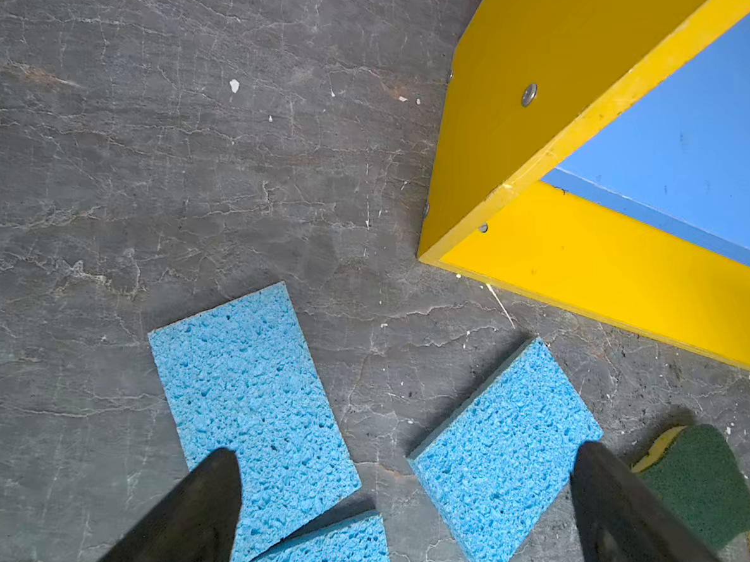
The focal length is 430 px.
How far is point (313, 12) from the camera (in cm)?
35.4
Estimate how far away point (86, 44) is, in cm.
28.3
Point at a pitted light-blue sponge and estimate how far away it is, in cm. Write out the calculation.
Pixel: (492, 465)
Endpoints: (446, 523), (577, 395)
Span in pixels = sqrt((577 - 446)^2 + (523 - 395)^2) = 183 px
True span ≈ 12.0 cm
Depth = focal length * true span / span in pixels = 430 * 12.0 / 183 = 28.2 cm
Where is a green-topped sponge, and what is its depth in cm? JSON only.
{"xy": [690, 473], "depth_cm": 30.1}
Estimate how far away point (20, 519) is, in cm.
19.8
